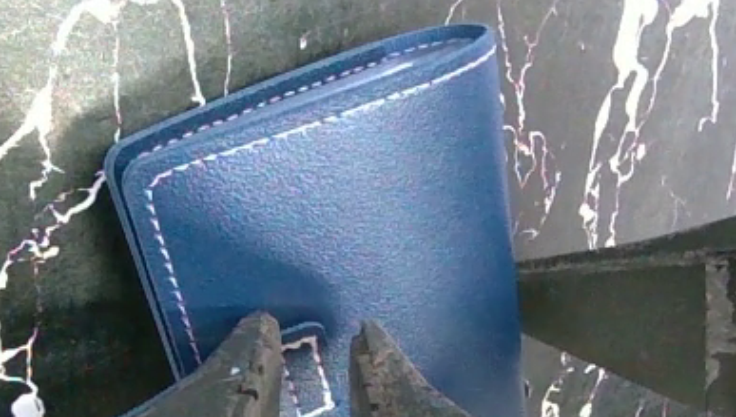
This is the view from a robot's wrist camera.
Along the camera's viewing axis, the spot at pixel 35,73 is 12.5 cm out.
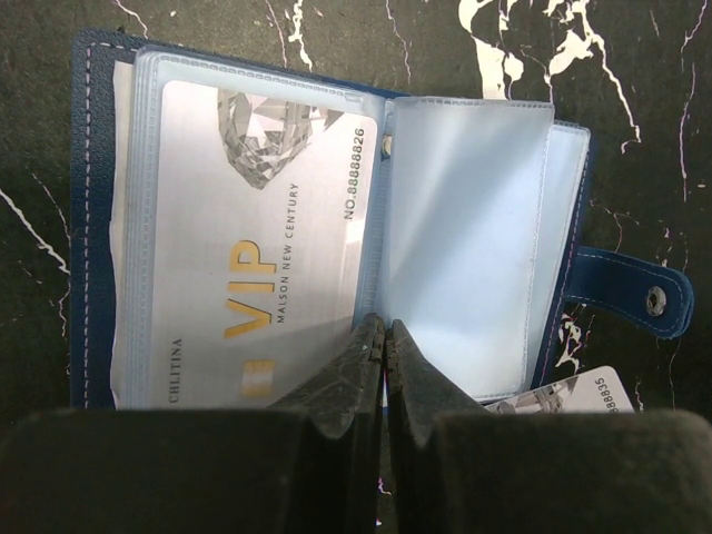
Along the camera's viewing axis, the spot at pixel 3,406 is 13.0 cm out.
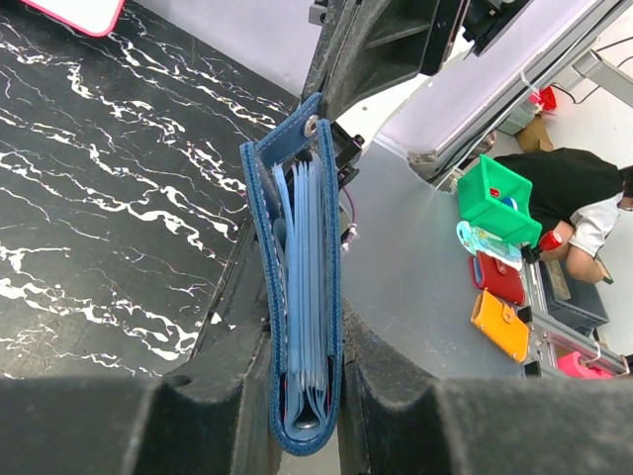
Along the camera's viewing axis, the spot at pixel 81,85 is 55.8 cm out.
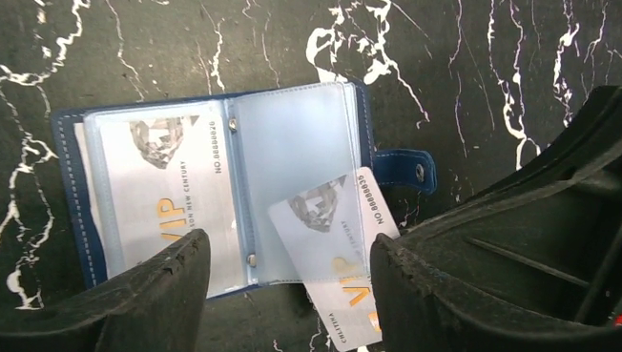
Along the camera's viewing axis, the spot at pixel 109,336 is 6.8 cm out.
